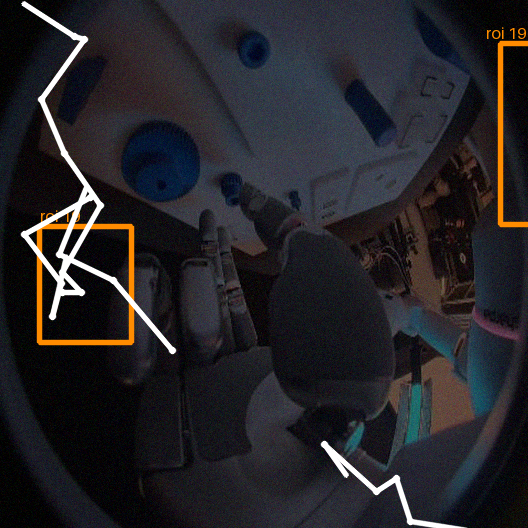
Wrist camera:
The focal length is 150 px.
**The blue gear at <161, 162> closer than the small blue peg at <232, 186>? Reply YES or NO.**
YES

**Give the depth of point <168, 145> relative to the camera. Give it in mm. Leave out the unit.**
72

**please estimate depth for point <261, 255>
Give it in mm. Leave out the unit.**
388

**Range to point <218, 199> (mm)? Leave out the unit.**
156

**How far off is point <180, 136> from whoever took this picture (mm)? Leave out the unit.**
74

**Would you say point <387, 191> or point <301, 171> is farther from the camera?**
point <387, 191>

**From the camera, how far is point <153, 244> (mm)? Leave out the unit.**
193

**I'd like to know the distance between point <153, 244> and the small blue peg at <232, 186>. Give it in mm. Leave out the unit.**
157

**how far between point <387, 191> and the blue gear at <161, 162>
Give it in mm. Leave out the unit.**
331

